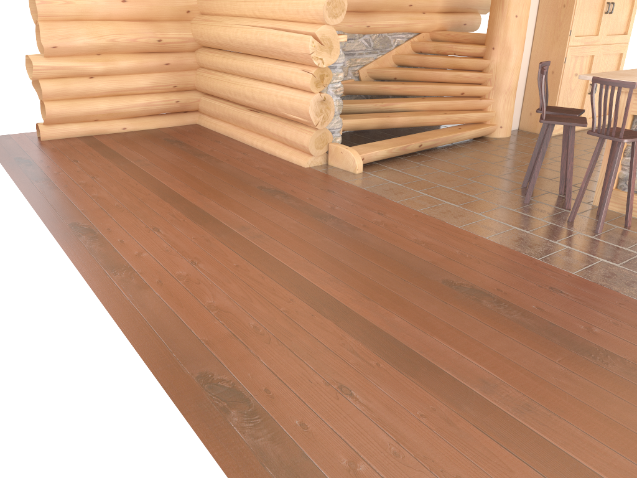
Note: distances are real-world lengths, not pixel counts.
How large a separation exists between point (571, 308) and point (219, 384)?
7.84 ft

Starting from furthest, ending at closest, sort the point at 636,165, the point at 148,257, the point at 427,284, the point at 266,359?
the point at 636,165 > the point at 148,257 > the point at 427,284 > the point at 266,359

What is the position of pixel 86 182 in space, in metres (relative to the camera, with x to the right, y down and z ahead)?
(-2.53, -0.61, 6.02)

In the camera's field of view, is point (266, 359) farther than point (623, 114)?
No

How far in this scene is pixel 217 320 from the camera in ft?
11.5

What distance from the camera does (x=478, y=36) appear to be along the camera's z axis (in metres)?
8.30

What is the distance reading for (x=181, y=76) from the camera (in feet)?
28.1

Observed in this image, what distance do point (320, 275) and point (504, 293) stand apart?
1.32m

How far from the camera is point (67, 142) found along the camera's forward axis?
25.1 feet

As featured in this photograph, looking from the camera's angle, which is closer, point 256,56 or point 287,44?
point 287,44

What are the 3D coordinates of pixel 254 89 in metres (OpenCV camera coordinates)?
(-0.86, -1.99, 7.34)

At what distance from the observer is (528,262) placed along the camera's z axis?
4359 millimetres

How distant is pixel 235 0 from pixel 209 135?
191cm

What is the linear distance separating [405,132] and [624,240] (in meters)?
4.38

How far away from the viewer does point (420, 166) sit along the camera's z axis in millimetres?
6856

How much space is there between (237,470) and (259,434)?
23 cm

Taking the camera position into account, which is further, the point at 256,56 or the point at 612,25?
the point at 612,25

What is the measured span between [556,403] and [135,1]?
756 centimetres

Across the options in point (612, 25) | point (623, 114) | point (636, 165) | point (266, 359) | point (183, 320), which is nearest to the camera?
point (266, 359)

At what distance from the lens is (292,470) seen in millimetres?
2393

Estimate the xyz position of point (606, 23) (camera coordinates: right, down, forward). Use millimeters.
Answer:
(4386, -3286, 8411)

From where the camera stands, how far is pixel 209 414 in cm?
271

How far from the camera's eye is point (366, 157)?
6.64 meters
